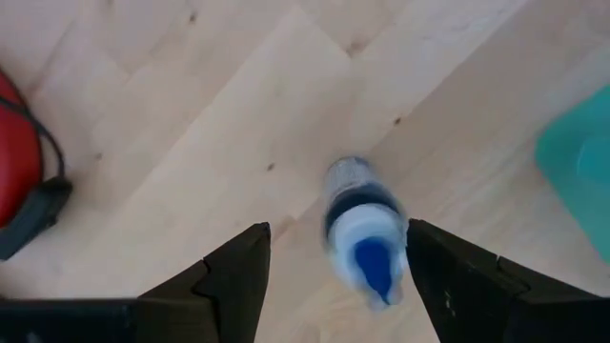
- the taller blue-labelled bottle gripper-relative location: right 1.0 centimeters / up 0.4 centimeters / forward 0.0 centimeters
